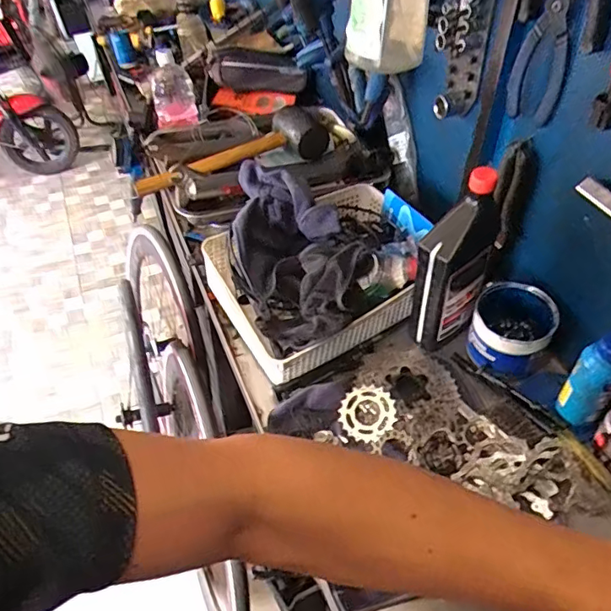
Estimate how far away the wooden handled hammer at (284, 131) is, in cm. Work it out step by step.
Edges: (133, 183), (329, 138)
True size parallel to the image plane ≈ 34.2 cm
Size in the image = √((329 - 133)² + (183 - 138)²) = 201 px
Focal length ≈ 520 px
Distance from the camera = focal length × true size / size in the image = 520 × 34.2 / 201 = 88.5 cm
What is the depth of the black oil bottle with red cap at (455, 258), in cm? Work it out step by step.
Edges: (478, 166), (428, 351)
True size parallel to the image plane ≈ 24.8 cm
Size in the image = √((478 - 428)² + (351 - 166)²) = 192 px
Distance from the camera = focal length × true size / size in the image = 520 × 24.8 / 192 = 67.2 cm
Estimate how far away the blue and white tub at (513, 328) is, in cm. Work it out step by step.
Edges: (513, 281), (513, 377)
True size parallel to the image plane ≈ 13.0 cm
Size in the image = 377 - 281 = 96 px
Distance from the camera = focal length × true size / size in the image = 520 × 13.0 / 96 = 70.4 cm
